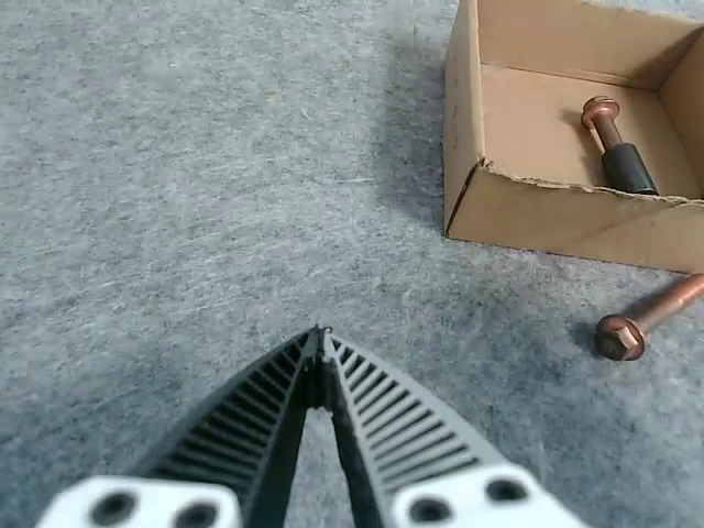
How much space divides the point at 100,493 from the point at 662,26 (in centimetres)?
36.1

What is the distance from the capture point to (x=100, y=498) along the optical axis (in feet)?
0.237

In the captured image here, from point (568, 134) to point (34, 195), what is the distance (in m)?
0.285

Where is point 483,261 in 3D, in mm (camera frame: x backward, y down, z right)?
(-236, -1, 62)

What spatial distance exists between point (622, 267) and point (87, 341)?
9.47 inches

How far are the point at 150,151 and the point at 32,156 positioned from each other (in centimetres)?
5.5

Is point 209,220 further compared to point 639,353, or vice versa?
point 209,220

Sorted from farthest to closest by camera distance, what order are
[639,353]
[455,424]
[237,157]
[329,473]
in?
[237,157], [639,353], [329,473], [455,424]

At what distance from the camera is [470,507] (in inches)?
2.85

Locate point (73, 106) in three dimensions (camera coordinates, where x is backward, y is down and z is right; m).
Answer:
(-0.267, -0.085, -0.150)

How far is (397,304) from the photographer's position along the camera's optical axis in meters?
0.217

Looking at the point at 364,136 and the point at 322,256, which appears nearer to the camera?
the point at 322,256

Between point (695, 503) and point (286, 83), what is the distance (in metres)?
0.283

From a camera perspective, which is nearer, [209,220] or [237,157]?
[209,220]

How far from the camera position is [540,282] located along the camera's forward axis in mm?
232

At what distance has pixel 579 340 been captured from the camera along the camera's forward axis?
0.217 m

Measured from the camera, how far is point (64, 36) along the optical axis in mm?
301

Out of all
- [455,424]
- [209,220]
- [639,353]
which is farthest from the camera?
[209,220]

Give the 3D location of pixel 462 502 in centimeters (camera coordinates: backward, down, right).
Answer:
(-7.3, 3.5, 1.6)

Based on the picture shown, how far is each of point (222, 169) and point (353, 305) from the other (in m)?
0.101

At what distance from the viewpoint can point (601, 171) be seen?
0.916ft

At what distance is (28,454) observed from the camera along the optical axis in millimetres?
167

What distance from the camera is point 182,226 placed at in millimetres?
229
